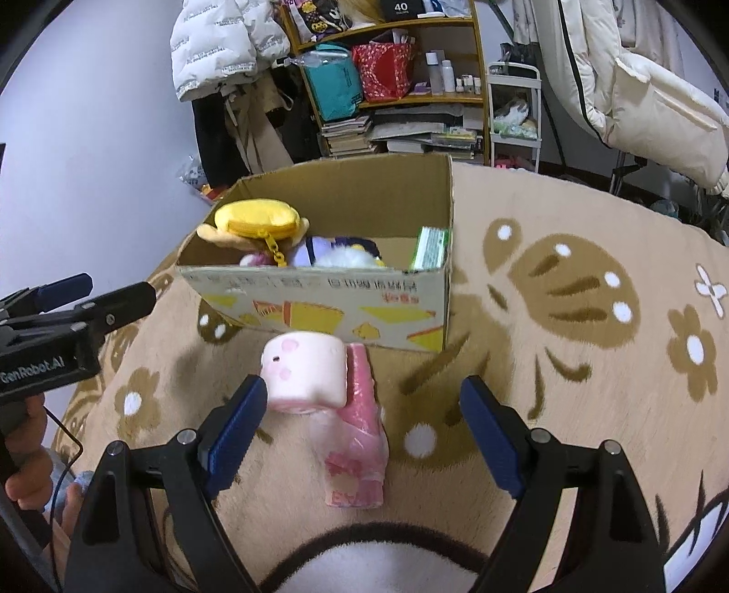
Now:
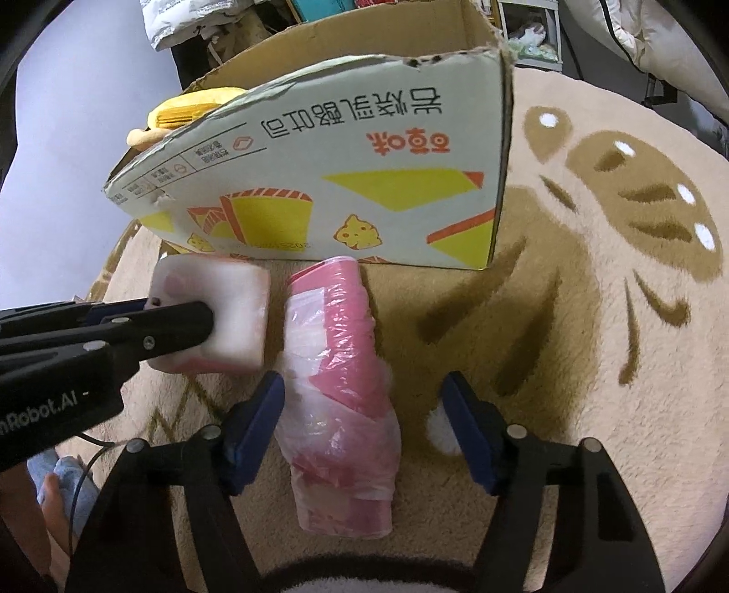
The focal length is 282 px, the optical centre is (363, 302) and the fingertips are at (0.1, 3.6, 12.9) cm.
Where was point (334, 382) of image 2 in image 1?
[351, 414]
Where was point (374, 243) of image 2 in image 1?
[375, 337]
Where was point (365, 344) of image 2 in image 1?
[369, 394]
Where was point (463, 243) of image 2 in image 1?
[427, 340]
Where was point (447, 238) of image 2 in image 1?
[418, 337]
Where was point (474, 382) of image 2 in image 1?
[432, 418]
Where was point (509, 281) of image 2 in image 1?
[455, 359]
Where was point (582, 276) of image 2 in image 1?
[504, 355]
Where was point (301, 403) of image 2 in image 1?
[331, 425]
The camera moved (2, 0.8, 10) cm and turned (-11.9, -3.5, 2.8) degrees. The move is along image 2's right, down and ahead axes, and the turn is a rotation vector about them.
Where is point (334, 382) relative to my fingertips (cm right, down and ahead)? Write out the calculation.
Match in image 1: (351, 414)
Lens distortion: small
Corrected for the turn = (351, 414) rotated by (11.9, 3.5, -2.8) degrees = (372, 351)
Shift in x = 372 − 334 = 38 px
Pixels from centre = 372 − 363 = 9 px
Depth = (focal length × move right − pixels from centre × move ahead) ÷ shift = (282 × 2 − 9 × 10) ÷ 38 = (564 − 90) ÷ 38 = 474 ÷ 38 = 12.5 cm
Right of the camera ≈ -1.3 cm
Down from the camera ≈ 3.7 cm
Offset = (right, down, depth) − fingertips = (-1.3, 3.7, 12.5) − (0.1, 3.6, 12.9) = (-1.4, 0.1, -0.4) cm
Would the fingertips close on that exact spot? yes
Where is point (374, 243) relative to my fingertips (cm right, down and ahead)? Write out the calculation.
Match in image 1: (375, 337)
Lens distortion: small
Corrected for the turn = (375, 337) rotated by (11.9, 3.5, -2.8) degrees = (393, 277)
Shift in y = 277 − 243 = 34 px
Pixels from centre = 277 − 302 = -25 px
Depth = (focal length × move down − pixels from centre × move ahead) ÷ shift = (282 × 0.8 − (-25) × 10) ÷ 34 = (225.6 − (-250)) ÷ 34 = 475.6 ÷ 34 = 14.0 cm
Right of the camera = (x − centre x) × depth ÷ focal length = (374 − 363) × 14.0 ÷ 282 = 0.5 cm
Down from the camera = (y − centre y) × depth ÷ focal length = (243 − 302) × 14.0 ÷ 282 = -2.9 cm
Offset = (right, down, depth) − fingertips = (0.5, -2.9, 14.0) − (0.1, 3.6, 12.9) = (0.4, -6.5, 1.1) cm
Would the fingertips close on that exact spot? no
